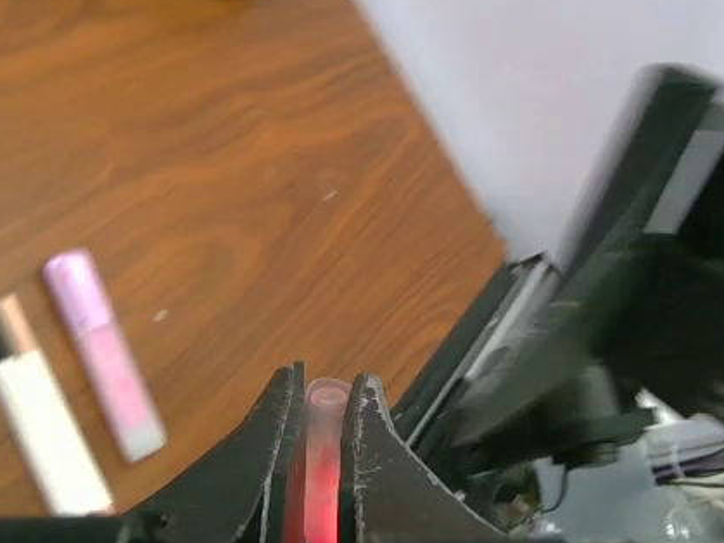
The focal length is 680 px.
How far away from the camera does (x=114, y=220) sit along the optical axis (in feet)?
1.343

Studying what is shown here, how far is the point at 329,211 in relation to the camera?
1.847 feet

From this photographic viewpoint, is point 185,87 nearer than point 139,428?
No

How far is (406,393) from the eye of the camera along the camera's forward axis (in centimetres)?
54.8

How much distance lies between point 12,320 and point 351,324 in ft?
0.850

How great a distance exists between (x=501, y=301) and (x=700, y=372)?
1.731 ft

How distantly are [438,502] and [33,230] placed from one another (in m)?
0.351

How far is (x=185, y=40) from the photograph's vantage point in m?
0.510

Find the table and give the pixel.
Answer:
(61,113)

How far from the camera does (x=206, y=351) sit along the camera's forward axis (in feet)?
1.391

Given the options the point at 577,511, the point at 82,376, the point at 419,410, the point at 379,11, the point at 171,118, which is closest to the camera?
the point at 82,376

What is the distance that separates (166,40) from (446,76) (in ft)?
1.238

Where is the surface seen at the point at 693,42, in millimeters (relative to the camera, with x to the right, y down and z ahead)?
(319, -220, 642)

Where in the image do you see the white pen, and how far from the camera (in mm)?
(35, 410), 328 mm

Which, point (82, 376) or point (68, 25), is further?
point (68, 25)

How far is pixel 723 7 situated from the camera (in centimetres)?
61.8

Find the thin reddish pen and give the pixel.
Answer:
[317, 507]

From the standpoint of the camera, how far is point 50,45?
42.0cm

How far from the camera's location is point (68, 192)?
1.289 ft

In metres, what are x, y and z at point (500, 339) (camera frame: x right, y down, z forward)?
(0.142, 0.070, 0.690)
